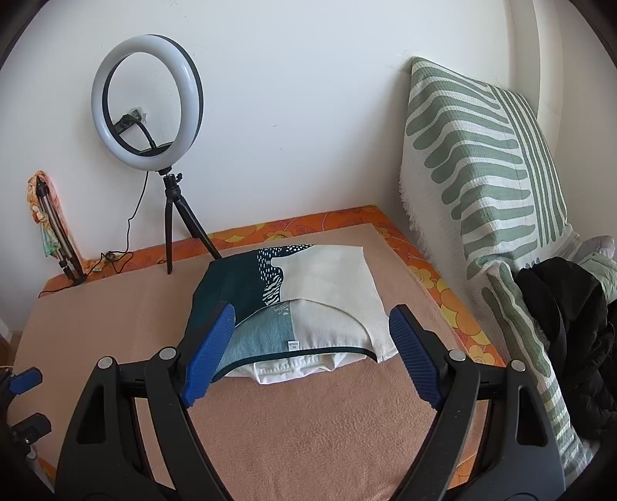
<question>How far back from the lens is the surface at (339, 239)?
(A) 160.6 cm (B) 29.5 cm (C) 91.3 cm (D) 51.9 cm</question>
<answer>D</answer>
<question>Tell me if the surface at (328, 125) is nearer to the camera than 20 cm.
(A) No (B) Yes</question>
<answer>A</answer>
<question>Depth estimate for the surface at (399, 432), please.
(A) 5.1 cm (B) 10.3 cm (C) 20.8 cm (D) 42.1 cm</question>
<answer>C</answer>
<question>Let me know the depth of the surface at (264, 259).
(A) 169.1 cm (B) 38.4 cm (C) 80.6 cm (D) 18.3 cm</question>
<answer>B</answer>
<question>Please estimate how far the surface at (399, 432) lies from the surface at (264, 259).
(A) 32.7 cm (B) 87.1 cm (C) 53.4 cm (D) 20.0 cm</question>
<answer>A</answer>
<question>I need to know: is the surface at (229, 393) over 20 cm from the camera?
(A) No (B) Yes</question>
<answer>B</answer>
